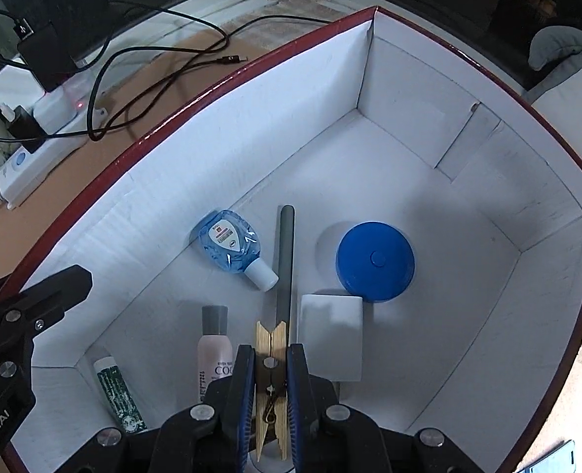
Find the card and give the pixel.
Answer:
(333, 328)

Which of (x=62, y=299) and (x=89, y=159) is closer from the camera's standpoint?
(x=62, y=299)

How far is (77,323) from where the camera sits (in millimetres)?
141

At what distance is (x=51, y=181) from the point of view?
0.222 metres

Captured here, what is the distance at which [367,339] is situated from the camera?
174 mm

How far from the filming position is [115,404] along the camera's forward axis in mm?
140

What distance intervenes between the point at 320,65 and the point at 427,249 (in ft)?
0.451

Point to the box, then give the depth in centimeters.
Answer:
[190,101], 11.4 centimeters

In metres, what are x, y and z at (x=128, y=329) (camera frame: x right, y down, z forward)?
(-0.106, 0.059, 0.173)

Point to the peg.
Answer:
(271, 362)

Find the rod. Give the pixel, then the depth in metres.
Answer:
[286, 259], 0.189 metres

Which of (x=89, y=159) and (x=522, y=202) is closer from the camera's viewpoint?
(x=522, y=202)

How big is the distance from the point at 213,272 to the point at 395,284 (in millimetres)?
114

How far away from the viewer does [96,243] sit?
0.396 ft

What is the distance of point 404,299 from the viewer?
183 millimetres

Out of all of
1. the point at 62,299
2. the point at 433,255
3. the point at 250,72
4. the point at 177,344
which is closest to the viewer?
the point at 62,299

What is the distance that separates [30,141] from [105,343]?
0.202 m

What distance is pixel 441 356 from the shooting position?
0.169 metres

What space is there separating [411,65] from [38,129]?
306 millimetres

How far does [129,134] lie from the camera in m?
0.238

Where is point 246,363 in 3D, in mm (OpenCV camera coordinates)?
(-15, 43, 95)
